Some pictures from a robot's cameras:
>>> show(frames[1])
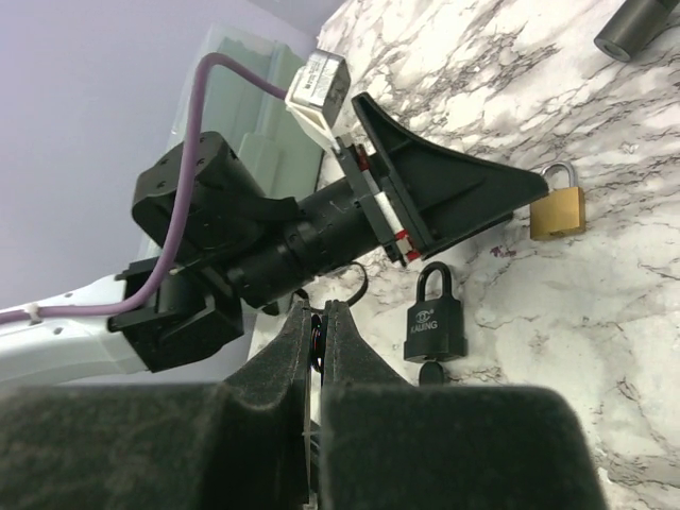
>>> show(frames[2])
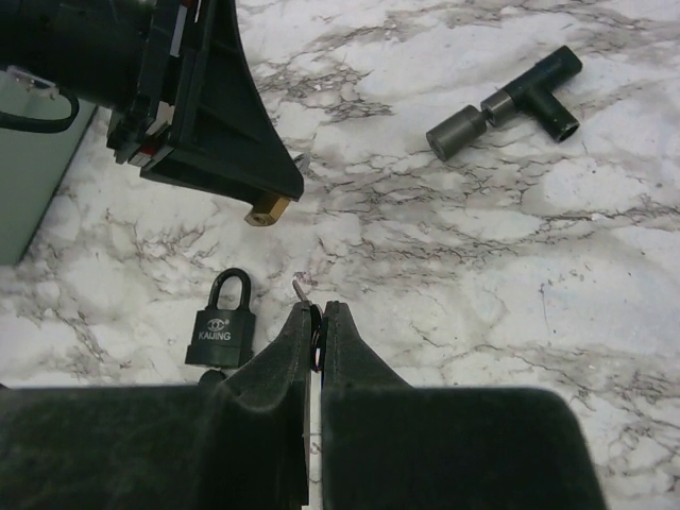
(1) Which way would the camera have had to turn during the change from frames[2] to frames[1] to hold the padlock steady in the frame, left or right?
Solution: right
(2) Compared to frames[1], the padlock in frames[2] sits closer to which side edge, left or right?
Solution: left
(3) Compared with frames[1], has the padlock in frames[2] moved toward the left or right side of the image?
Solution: left
